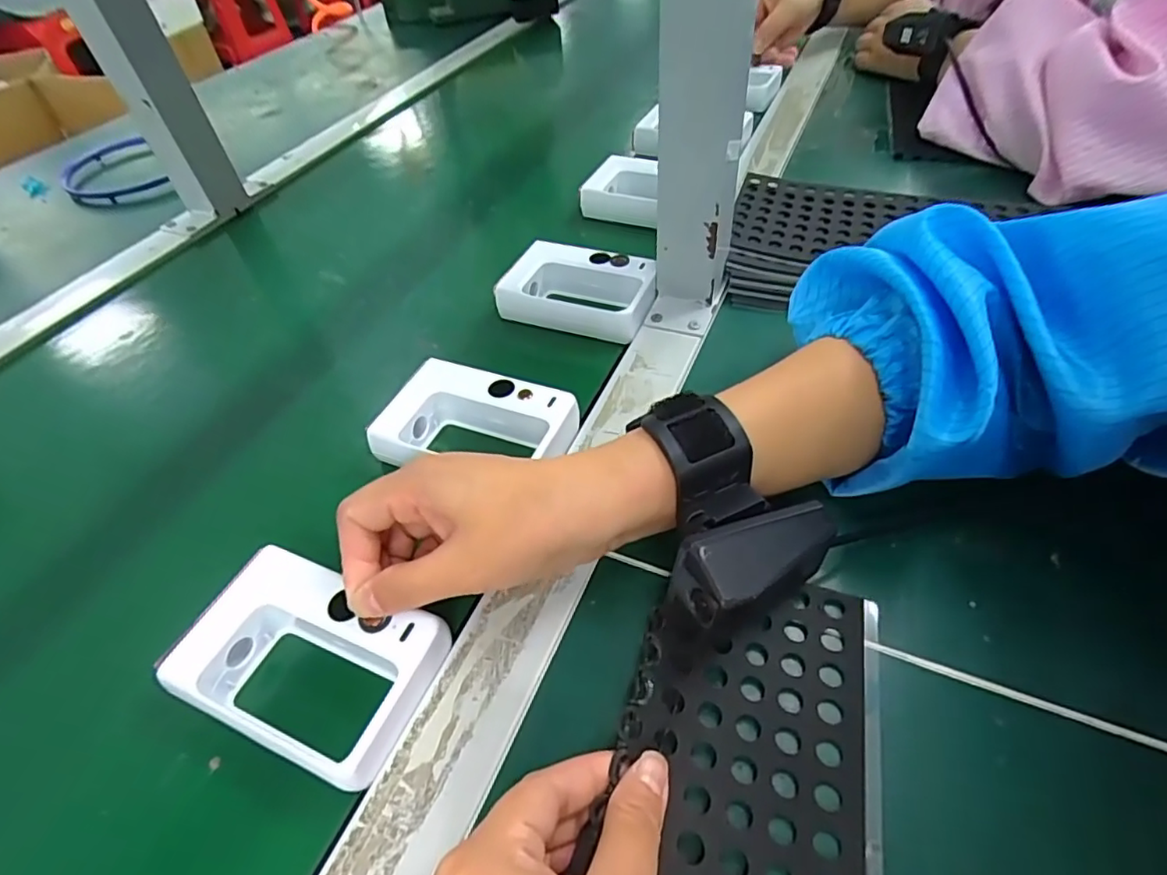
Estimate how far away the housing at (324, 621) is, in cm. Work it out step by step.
Edge pixels: (213, 601), (412, 716)
Actual span ≈ 9.2 cm
Span in the image = sqrt((412 - 213)^2 + (716 - 601)^2) = 230 px
Focal length ≈ 590 px
Distance = focal length * actual span / span in the image = 590 * 9.2 / 230 = 23.6 cm
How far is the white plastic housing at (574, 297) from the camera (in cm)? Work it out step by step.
Edge pixels: (502, 277), (651, 304)
Actual span ≈ 10.2 cm
Span in the image = sqrt((651 - 502)^2 + (304 - 277)^2) = 151 px
Distance = focal length * actual span / span in the image = 590 * 10.2 / 151 = 39.9 cm
